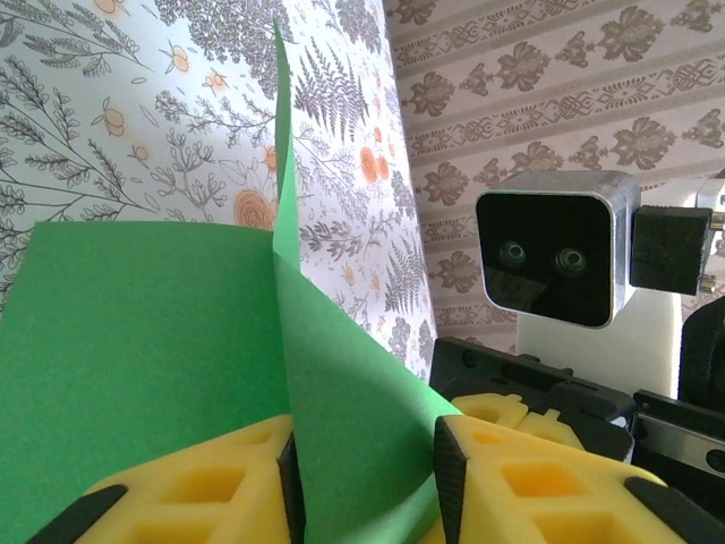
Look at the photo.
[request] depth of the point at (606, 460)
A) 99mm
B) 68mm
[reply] B)
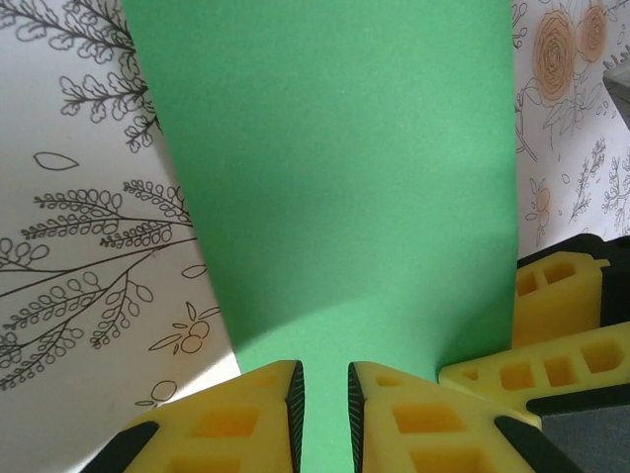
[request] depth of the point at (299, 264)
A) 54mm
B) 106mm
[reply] B)
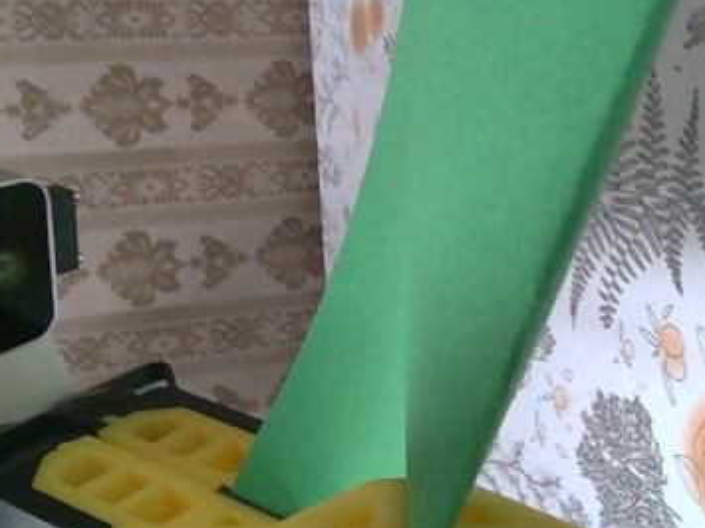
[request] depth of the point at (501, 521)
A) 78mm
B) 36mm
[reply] A)
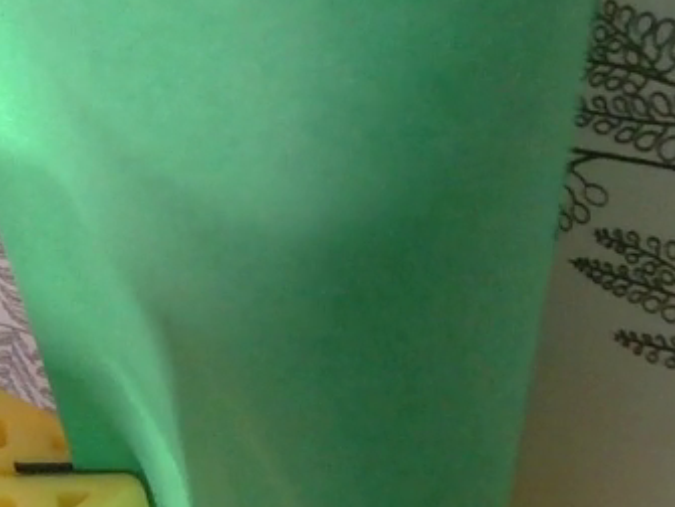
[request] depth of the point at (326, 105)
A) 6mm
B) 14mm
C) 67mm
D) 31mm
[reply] C)
